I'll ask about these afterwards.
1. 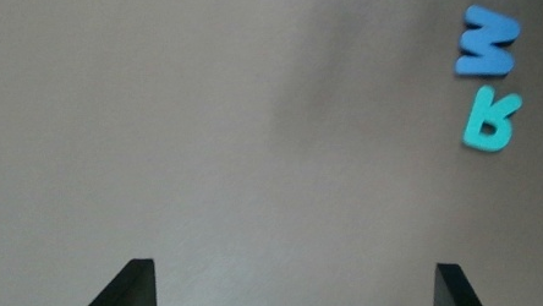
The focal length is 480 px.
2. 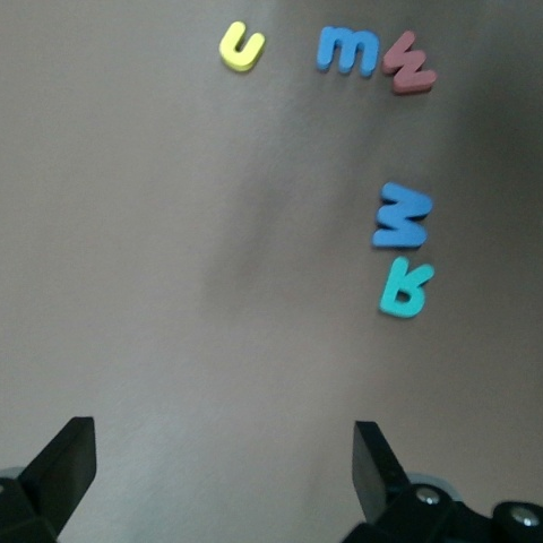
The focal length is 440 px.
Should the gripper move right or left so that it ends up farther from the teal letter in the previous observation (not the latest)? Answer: Left.
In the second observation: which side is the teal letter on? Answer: Right.
